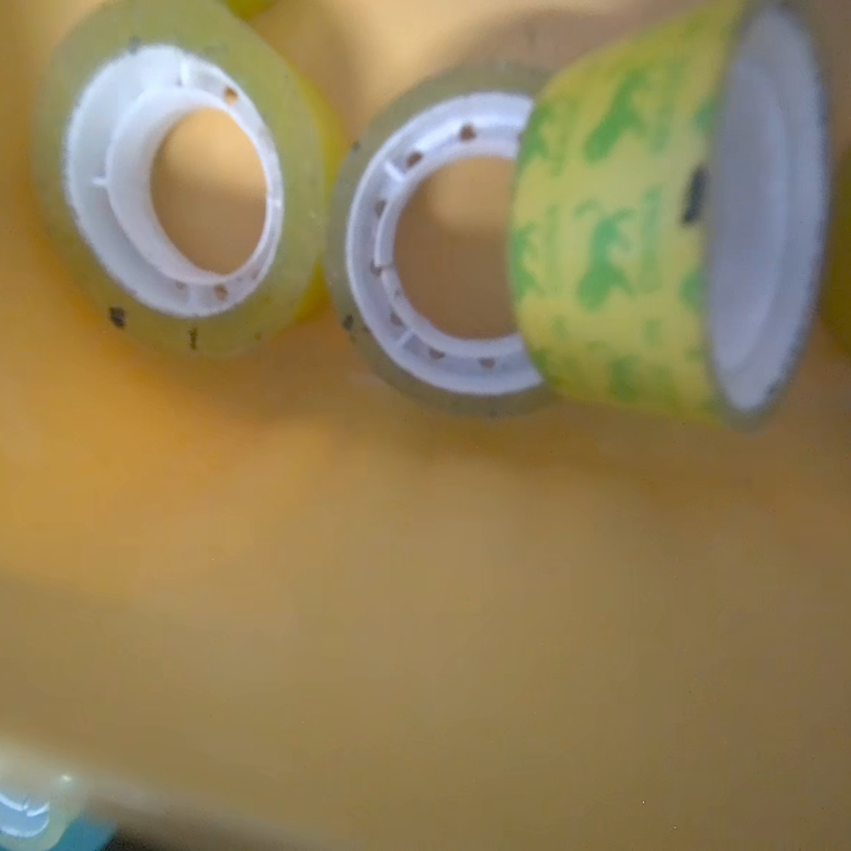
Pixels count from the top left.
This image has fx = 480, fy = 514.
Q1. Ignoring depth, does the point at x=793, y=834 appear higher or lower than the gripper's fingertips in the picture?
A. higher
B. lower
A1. B.

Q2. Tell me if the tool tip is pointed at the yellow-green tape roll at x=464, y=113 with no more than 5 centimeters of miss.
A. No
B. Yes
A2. A.

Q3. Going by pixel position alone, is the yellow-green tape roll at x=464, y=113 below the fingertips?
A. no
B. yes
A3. A.

